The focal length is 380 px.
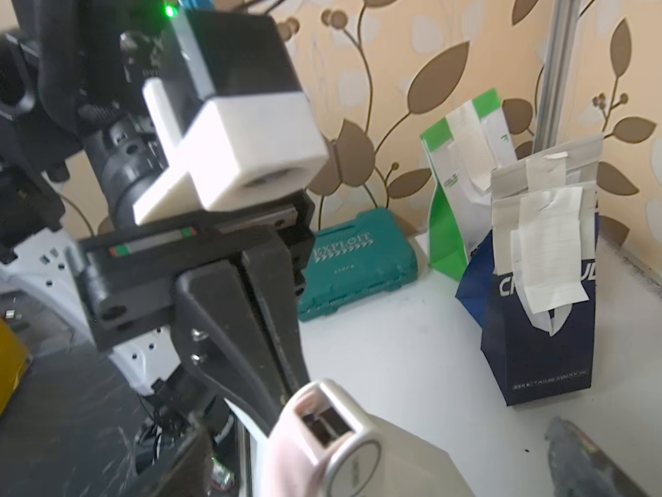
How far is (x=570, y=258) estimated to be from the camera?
1.374 ft

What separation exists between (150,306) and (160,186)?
51 millimetres

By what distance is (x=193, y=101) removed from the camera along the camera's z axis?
0.118 meters

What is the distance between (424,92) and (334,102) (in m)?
0.173

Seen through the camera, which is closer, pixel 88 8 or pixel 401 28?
pixel 88 8

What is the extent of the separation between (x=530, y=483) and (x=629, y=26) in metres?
0.648

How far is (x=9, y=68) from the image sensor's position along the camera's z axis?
228 millimetres

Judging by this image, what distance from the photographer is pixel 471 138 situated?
1.962 feet

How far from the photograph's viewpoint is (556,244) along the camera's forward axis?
16.28 inches

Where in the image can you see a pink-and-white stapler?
(322, 446)

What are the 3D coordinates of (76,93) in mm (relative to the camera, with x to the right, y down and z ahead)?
(-126, -73, 203)

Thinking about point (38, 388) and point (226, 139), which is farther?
point (38, 388)

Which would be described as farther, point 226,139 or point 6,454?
point 6,454

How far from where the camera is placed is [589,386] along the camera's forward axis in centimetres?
48.3

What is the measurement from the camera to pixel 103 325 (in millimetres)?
165

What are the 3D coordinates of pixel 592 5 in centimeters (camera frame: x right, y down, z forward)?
(45.9, -39.6, 59.5)

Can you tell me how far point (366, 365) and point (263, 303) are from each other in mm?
460

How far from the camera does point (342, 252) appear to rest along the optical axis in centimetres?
73.2
